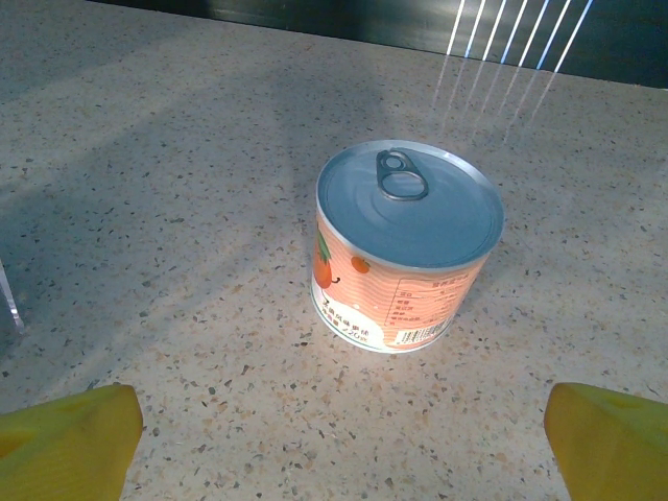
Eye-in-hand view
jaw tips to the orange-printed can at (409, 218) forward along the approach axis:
0.078 meters
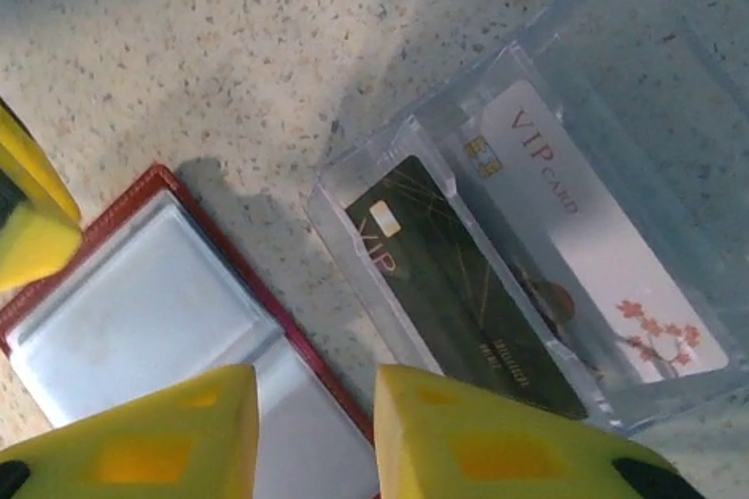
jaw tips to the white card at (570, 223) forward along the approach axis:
0.076 meters
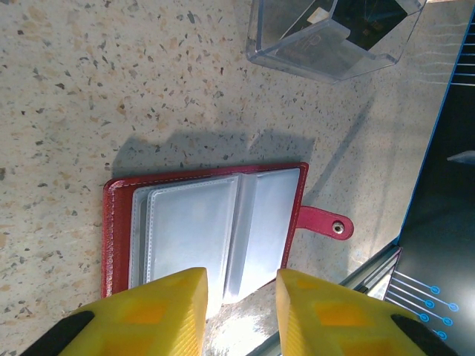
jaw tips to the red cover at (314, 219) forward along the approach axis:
0.139 meters
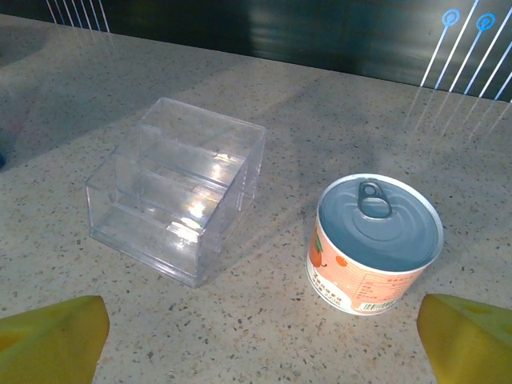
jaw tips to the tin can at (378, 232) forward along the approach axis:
0.088 meters
